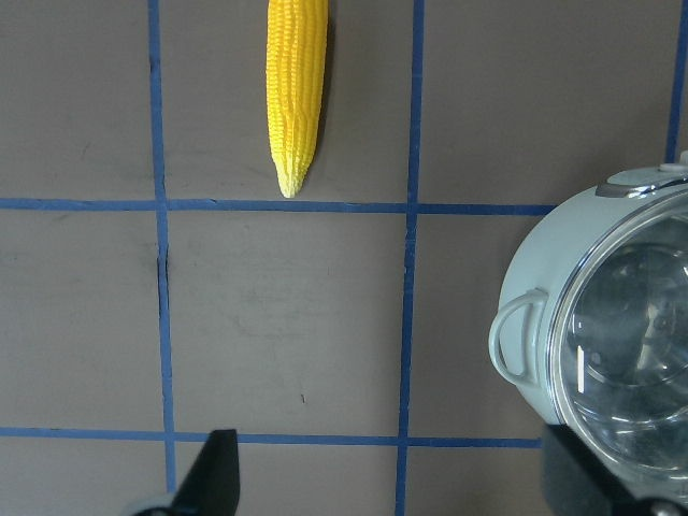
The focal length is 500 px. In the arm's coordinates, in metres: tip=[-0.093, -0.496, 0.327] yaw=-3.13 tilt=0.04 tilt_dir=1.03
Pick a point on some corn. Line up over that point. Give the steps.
Corn: pixel (297, 22)
Where the gripper would land: (366, 273)
Error right in the image ≈ -0.055 m
Error up in the image ≈ 0.217 m
Image right, in the arm's axes = (cos(yaw), sin(yaw)) = (cos(-3.13), sin(-3.13)) = (-1.000, -0.012)
Image up, in the arm's axes = (-sin(yaw), cos(yaw)) = (0.012, -1.000)
Move = error right × image right + error up × image up = -0.055 × (-1.000, -0.012) + 0.217 × (0.012, -1.000) = (0.058, -0.216) m
Goal = tip + move = (-0.093, -0.496) + (0.058, -0.216) = (-0.035, -0.712) m
Length of the move = √(0.058² + (-0.216)²) = 0.224 m
Already lined up (within 0.02 m)? 0.224 ≥ 0.02, so no
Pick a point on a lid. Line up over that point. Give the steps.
Lid: pixel (619, 328)
Where the gripper would land: (366, 273)
Error right in the image ≈ 0.221 m
Error up in the image ≈ -0.045 m
Image right, in the arm's axes = (cos(yaw), sin(yaw)) = (cos(-3.13), sin(-3.13)) = (-1.000, -0.012)
Image up, in the arm's axes = (-sin(yaw), cos(yaw)) = (0.012, -1.000)
Move = error right × image right + error up × image up = 0.221 × (-1.000, -0.012) + (-0.045) × (0.012, -1.000) = (-0.222, 0.042) m
Goal = tip + move = (-0.093, -0.496) + (-0.222, 0.042) = (-0.315, -0.454) m
Length of the move = √((-0.222)² + 0.042²) = 0.226 m
Already lined up (within 0.02 m)? 0.226 ≥ 0.02, so no
